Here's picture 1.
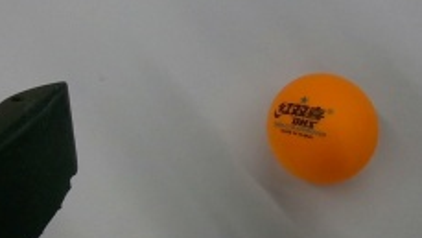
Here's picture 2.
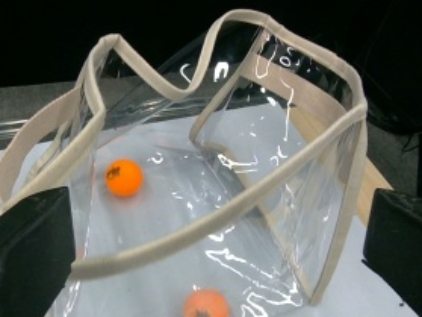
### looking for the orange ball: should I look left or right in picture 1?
Right

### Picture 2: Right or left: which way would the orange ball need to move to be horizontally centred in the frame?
Right

